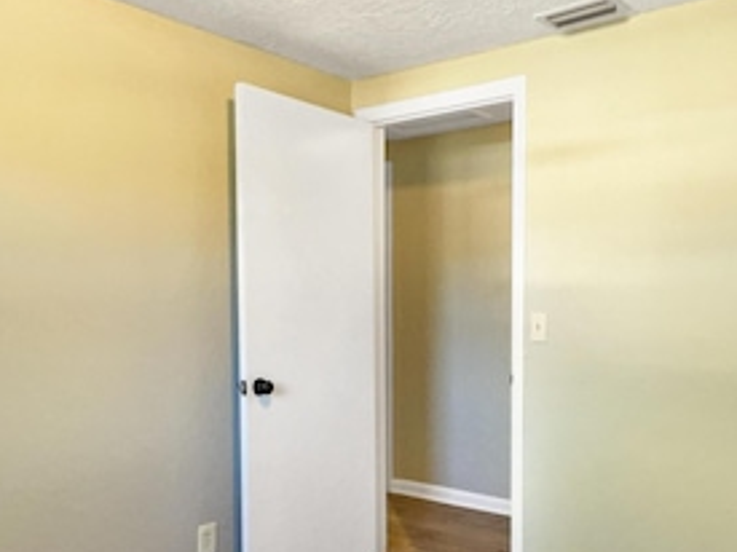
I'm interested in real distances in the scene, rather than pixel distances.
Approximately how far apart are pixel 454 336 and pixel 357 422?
1426mm

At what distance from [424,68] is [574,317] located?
1.31m

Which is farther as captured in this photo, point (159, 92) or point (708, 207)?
point (159, 92)

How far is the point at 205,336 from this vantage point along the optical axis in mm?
2818

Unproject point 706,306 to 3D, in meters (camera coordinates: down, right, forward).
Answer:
(0.11, 1.16, 2.30)

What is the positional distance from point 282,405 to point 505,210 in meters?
2.03

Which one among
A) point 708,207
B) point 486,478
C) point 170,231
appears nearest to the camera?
point 708,207

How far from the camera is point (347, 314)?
3.18m

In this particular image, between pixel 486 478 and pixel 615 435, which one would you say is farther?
pixel 486 478

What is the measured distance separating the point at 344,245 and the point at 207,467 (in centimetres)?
111

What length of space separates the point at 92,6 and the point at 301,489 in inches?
74.5

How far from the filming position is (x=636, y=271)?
248 cm

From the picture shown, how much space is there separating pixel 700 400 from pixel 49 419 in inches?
85.7

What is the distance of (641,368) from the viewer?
2.45m

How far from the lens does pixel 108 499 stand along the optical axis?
2486 mm

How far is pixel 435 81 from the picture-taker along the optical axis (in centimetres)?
317

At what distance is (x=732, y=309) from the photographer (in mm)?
2243

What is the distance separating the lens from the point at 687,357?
2.33m

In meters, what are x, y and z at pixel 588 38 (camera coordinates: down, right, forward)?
(-0.85, 0.83, 2.68)

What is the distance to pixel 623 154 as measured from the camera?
255 centimetres

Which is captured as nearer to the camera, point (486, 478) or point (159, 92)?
point (159, 92)

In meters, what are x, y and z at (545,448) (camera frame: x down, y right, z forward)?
(0.70, 0.72, 2.69)

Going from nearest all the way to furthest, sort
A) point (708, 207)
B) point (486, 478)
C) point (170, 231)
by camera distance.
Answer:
point (708, 207) < point (170, 231) < point (486, 478)
